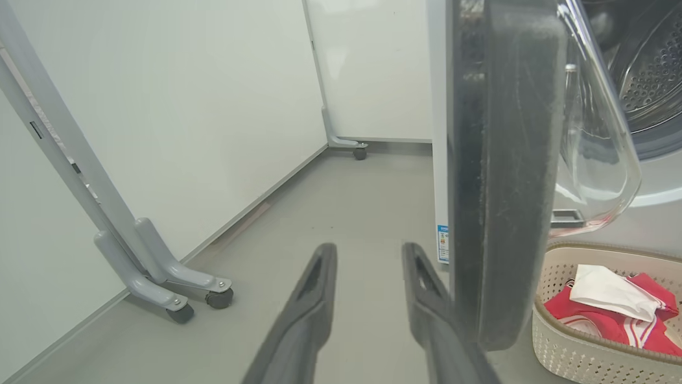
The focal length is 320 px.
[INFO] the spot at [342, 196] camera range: 42 in.
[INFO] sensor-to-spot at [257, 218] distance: 38 in.
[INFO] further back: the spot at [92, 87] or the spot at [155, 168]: The spot at [155, 168].
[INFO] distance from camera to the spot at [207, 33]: 33 in.
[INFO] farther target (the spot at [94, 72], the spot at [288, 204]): The spot at [288, 204].
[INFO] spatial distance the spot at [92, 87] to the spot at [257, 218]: 19 in.
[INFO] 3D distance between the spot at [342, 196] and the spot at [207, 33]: 23 in.
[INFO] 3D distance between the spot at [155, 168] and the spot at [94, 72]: 9 in.
